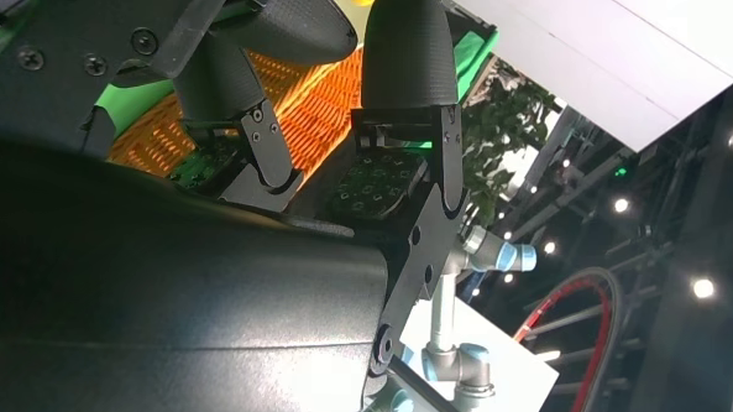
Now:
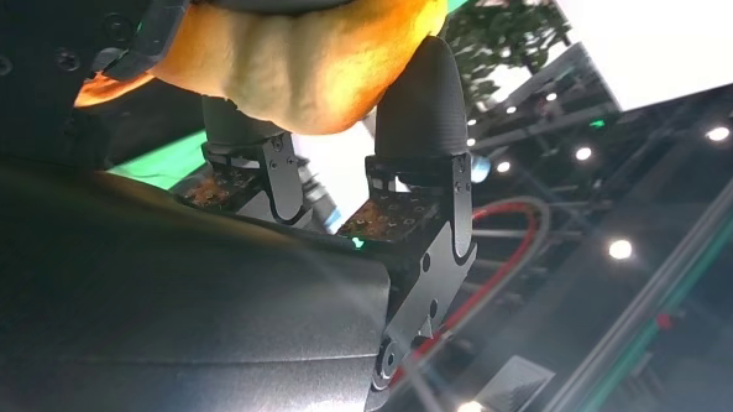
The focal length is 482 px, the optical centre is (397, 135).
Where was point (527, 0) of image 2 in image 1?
[505, 87]
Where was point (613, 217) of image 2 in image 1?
[681, 255]
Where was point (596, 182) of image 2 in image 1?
[646, 229]
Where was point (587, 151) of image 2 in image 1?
[624, 202]
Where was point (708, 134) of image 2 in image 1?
[731, 142]
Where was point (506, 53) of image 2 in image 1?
[506, 140]
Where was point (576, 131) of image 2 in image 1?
[604, 187]
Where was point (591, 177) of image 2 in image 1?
[639, 226]
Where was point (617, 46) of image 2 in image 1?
[604, 96]
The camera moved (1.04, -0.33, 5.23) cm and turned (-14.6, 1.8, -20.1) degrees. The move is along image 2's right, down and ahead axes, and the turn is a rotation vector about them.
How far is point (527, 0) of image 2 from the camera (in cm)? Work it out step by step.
Match in image 1: (505, 87)
Lens distortion: small
With the camera's turn undone = (505, 87) rotated by (14.6, -1.8, 20.1) degrees = (527, 1)
Shift in y = 1 − 0 = 1 px, too small to triangulate
Estimated depth ≈ 321.0 cm
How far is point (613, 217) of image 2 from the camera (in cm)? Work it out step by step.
Match in image 1: (681, 255)
Lens distortion: small
With the camera's turn undone = (681, 255) rotated by (14.6, -1.8, 20.1) degrees = (613, 212)
Shift in y = 212 − 217 = -5 px, too small to triangulate
Estimated depth ≈ 413.4 cm
